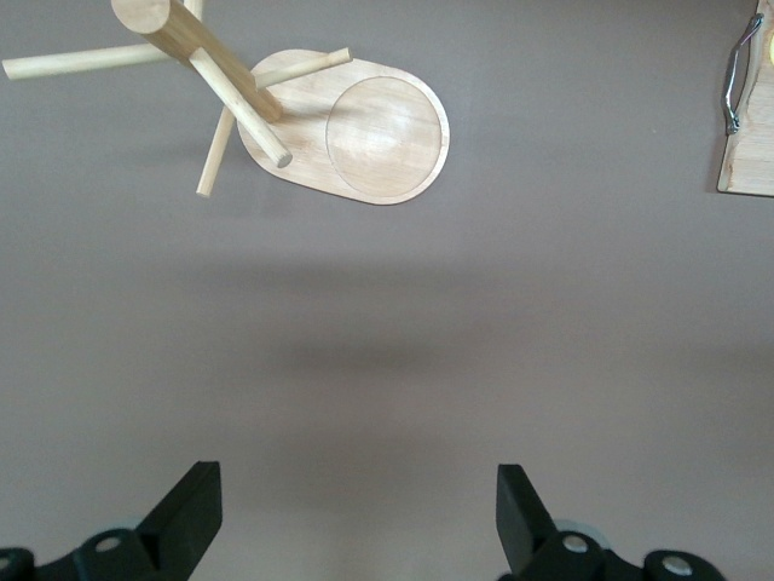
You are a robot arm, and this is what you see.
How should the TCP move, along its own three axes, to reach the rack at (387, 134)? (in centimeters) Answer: right by 0.7 cm; up by 19.9 cm; forward by 33.8 cm
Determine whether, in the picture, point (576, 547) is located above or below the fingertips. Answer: below
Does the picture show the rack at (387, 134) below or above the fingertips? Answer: above
